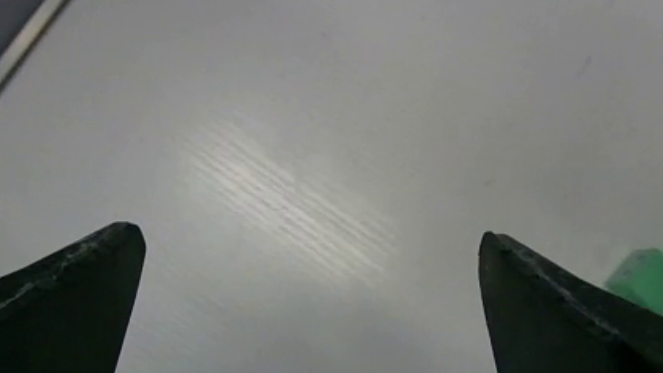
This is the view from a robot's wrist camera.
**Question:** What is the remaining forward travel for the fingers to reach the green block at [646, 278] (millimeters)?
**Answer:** Roughly 96 millimeters.

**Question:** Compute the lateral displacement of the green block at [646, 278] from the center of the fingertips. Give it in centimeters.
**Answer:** Around 18.3 centimeters right.

